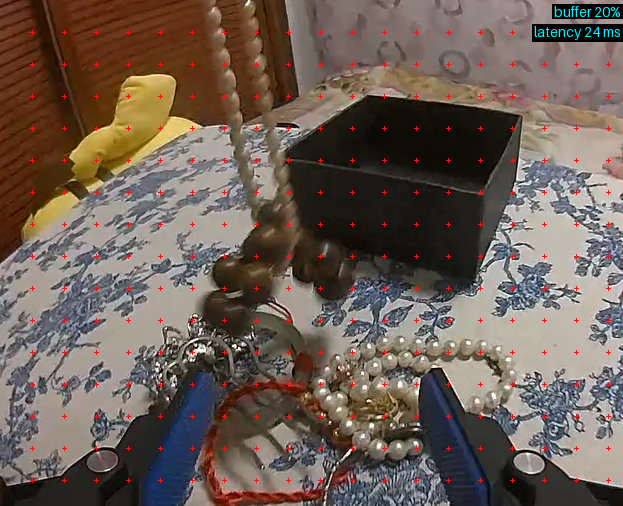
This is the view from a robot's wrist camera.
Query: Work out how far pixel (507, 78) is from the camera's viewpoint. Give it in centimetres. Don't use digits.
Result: One hundred eighty centimetres
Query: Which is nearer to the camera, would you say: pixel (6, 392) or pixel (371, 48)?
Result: Pixel (6, 392)
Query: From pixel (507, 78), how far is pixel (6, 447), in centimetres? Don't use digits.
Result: Two hundred nineteen centimetres
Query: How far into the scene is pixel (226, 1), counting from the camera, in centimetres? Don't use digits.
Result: One hundred ten centimetres
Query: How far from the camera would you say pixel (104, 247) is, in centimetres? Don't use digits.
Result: Thirty-two centimetres
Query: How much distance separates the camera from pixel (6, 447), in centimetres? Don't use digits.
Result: Seventeen centimetres
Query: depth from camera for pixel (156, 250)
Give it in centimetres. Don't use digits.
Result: Thirty centimetres
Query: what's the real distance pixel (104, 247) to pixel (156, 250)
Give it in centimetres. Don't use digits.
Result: Five centimetres
